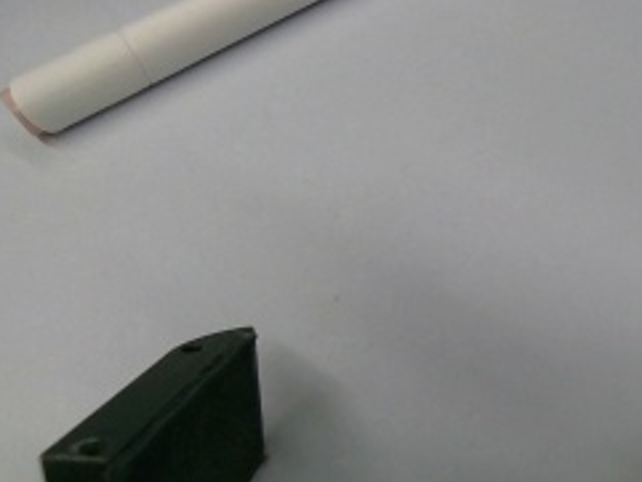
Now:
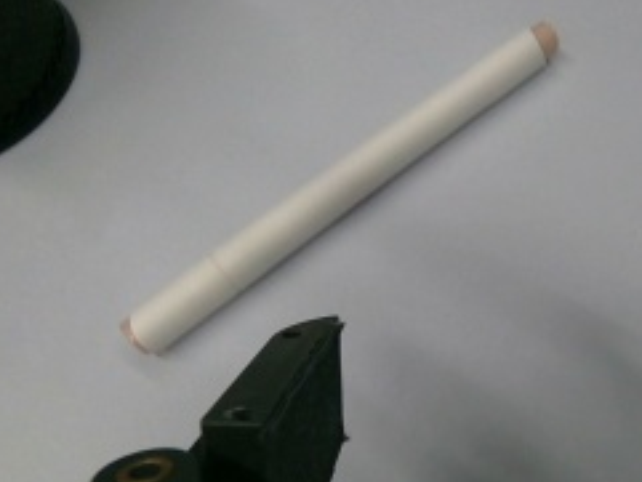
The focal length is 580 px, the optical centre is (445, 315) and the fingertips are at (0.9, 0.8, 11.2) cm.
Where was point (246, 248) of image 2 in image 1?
[162, 32]
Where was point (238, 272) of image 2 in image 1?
[154, 59]
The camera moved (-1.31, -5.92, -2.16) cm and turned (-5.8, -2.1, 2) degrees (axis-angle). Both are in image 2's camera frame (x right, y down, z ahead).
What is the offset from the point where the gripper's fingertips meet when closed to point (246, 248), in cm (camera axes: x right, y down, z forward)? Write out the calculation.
Same point in image 1: (162, 32)
Lens distortion: small
Without the rotation = (162, 32) rotated by (5.8, 2.1, -2) degrees = (162, -28)
Disparity in y = -28 − 248 = -276 px
Pixels from centre = -28 − 315 = -343 px
Depth = (focal length × move down − pixels from centre × move ahead) / disparity = (580 × (-5.92) − (-343) × (-2.16)) / (-276) = (-3433.6 − 740.88) / (-276) = -4174.48 / (-276) = 15.1 cm
Right of the camera = (x − centre x) × depth / focal length = (246 − 445) × 15.1 / 580 = -5.2 cm
Down from the camera = (y − centre y) × depth / focal length = (248 − 315) × 15.1 / 580 = -1.7 cm
Offset = (right, down, depth) − fingertips = (-5.2, -1.7, 15.1) − (0.9, 0.8, 11.2) = (-6.1, -2.5, 3.9) cm
Between the fingers? no
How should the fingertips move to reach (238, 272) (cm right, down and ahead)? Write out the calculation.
Same point in image 1: (154, 59)
Lens distortion: small
Without the rotation = (154, 59) rotated by (5.8, 2.1, -2) degrees = (156, 1)
Disparity in y = 1 − 272 = -271 px
Pixels from centre = 1 − 315 = -314 px
Depth = (focal length × move down − pixels from centre × move ahead) / disparity = (580 × (-5.92) − (-314) × (-2.16)) / (-271) = (-3433.6 − 678.24) / (-271) = -4111.84 / (-271) = 15.2 cm
Right of the camera = (x − centre x) × depth / focal length = (238 − 445) × 15.2 / 580 = -5.4 cm
Down from the camera = (y − centre y) × depth / focal length = (272 − 315) × 15.2 / 580 = -1.1 cm
Offset = (right, down, depth) − fingertips = (-5.4, -1.1, 15.2) − (0.9, 0.8, 11.2) = (-6.3, -1.9, 4.0) cm
Between the fingers? no
